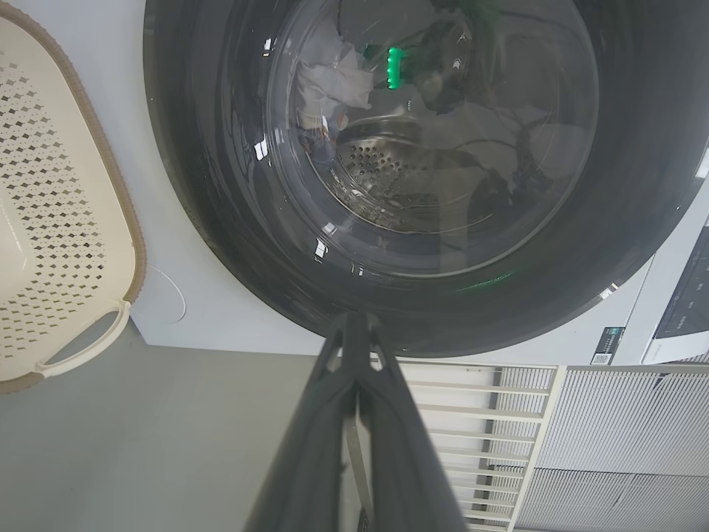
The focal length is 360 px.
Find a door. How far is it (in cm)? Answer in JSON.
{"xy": [648, 147], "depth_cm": 27.1}
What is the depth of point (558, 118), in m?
0.297
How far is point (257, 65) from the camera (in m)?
0.303
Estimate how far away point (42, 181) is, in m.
0.372
